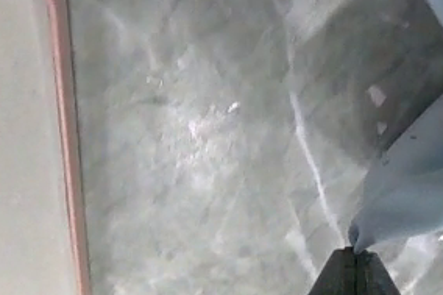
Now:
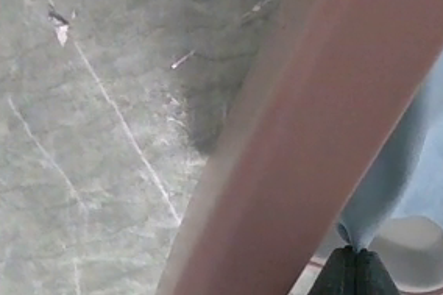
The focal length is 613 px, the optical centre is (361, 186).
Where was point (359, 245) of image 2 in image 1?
on the gripper
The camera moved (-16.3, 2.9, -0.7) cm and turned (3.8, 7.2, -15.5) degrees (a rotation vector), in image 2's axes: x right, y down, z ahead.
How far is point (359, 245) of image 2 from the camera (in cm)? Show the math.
In image 1: it moves with the camera, so can't triangulate
Estimated depth ≈ 14.0 cm
